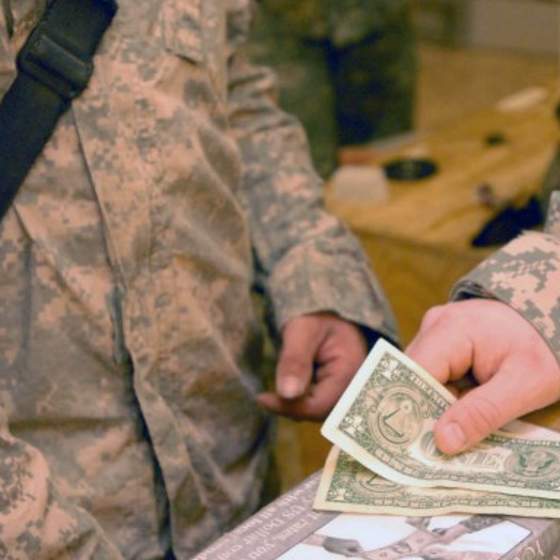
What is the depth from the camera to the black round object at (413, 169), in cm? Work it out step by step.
Edge pixels: (383, 170), (438, 168)
Actual size parallel to the image plane: about 11.5 cm
Apparent size = sqrt((438 - 383)^2 + (170 - 168)^2) = 55 px
Focal length: about 1060 px
Depth = focal length * actual size / apparent size = 1060 * 11.5 / 55 = 221.6 cm
